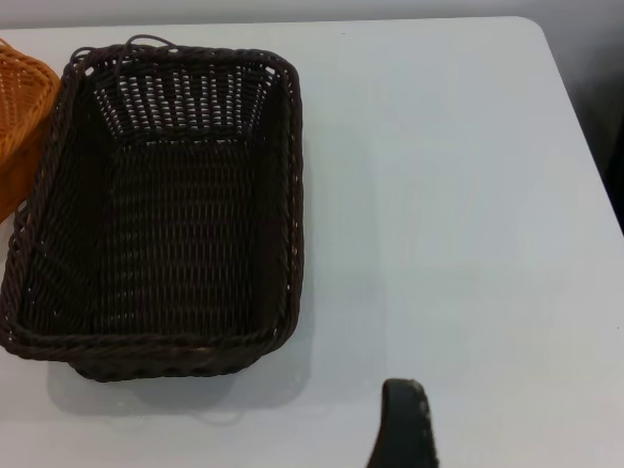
Depth reading at the spot at pixel (17,432) (cm)? Return JSON.
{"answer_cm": 47.1}
How far into the scene is the spot at pixel (499,333), counting from the camera (cm)? Return JSON.
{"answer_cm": 51.1}
whats closer to the camera the spot at pixel (528,198) or the spot at pixel (267,457)
Return JSON.
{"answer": "spot at pixel (267,457)"}
Between the spot at pixel (157,141) and the spot at pixel (82,457), what's closest to the camera? Return JSON.
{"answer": "spot at pixel (82,457)"}
